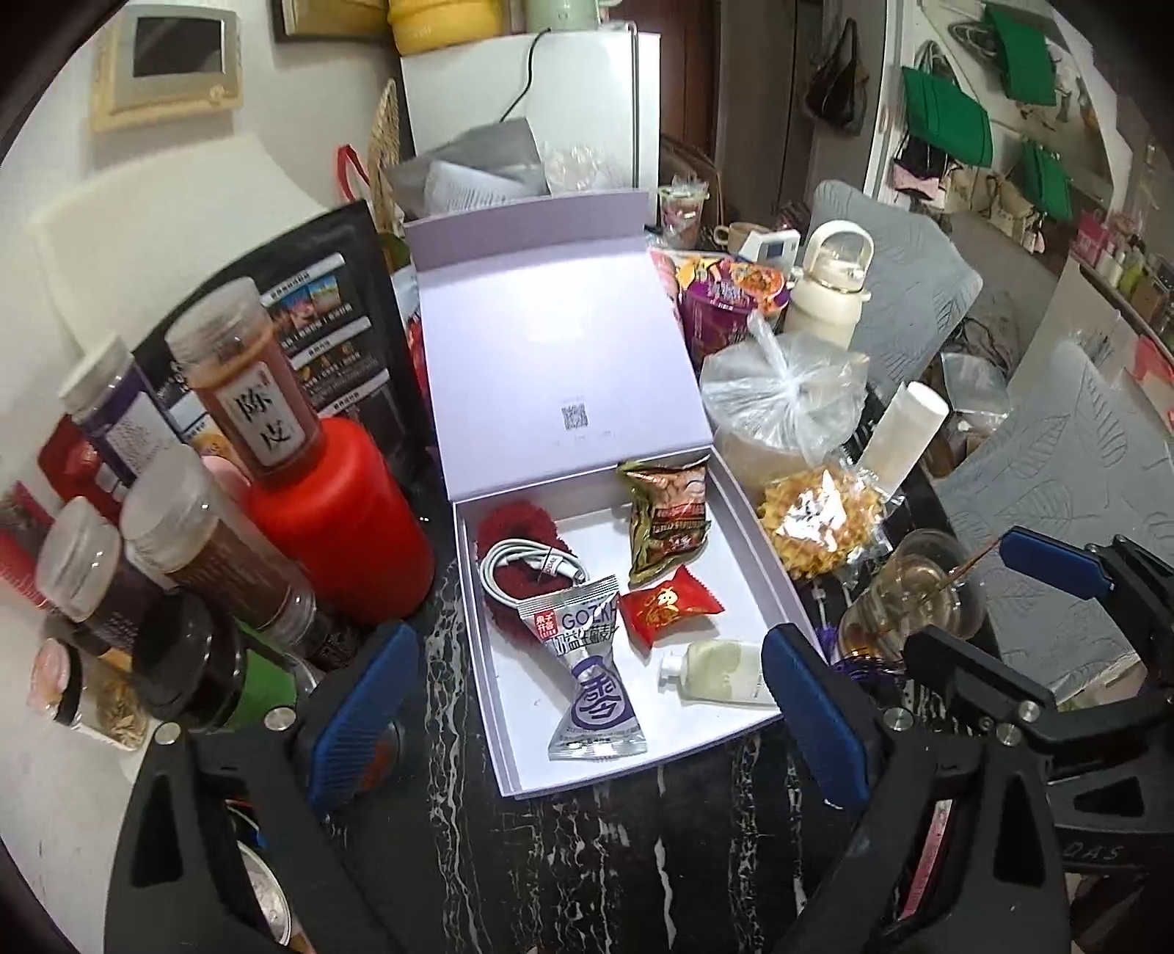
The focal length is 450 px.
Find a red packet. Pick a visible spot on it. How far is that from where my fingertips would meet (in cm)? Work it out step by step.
Where the fingertips would meet: at (583, 614), depth ≈ 13.1 cm
Red packet: at (654, 607), depth ≈ 31.1 cm
Ahead = object depth - fingertip depth = 31.1 - 13.1 = 18.0 cm
Right of the fingertips ≈ 5.0 cm
Down from the fingertips ≈ 4.4 cm
Distance = √(ahead² + right² + down²) = √(18.0² + 5.0² + 4.4²) = 19.2 cm
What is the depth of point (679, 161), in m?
0.843
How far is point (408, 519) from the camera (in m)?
0.324
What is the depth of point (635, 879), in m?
0.221
